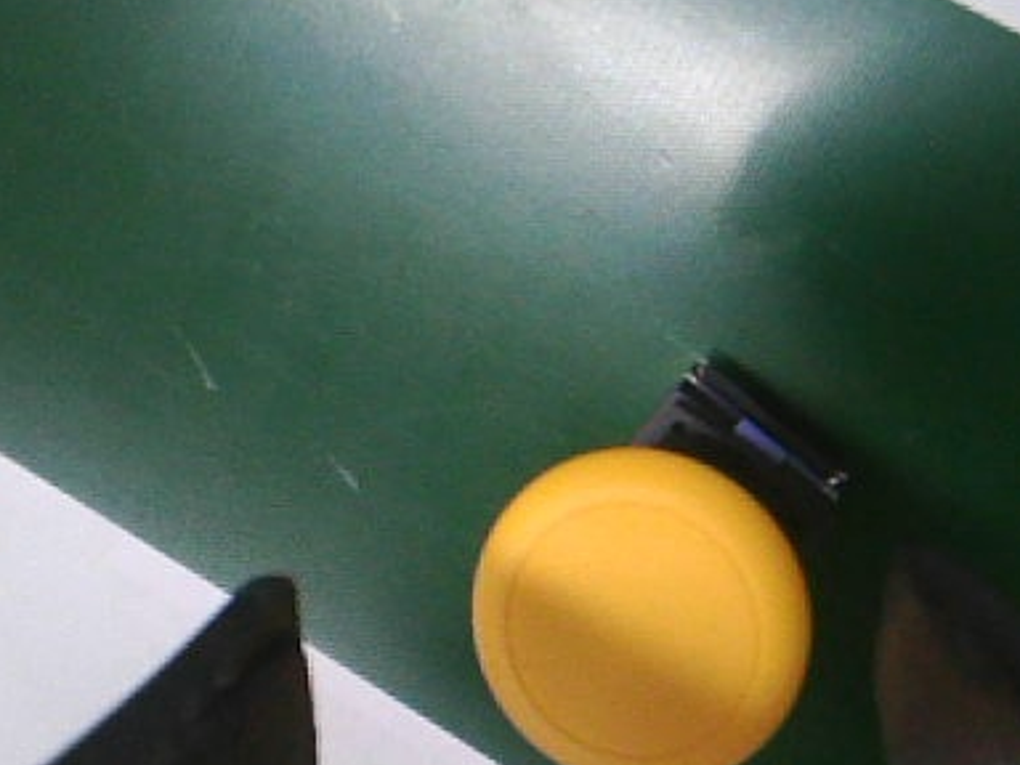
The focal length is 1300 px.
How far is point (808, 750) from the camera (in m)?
0.22
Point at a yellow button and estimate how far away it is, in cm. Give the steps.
Position in the image: (638, 593)
Edge pixels: (474, 617), (808, 617)
Span in the image = 808 - 474 = 334 px
Actual span ≈ 3.9 cm
Distance = focal length × actual span / span in the image = 1300 × 3.9 / 334 = 15.2 cm
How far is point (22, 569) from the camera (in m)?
0.32
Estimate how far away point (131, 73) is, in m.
0.23
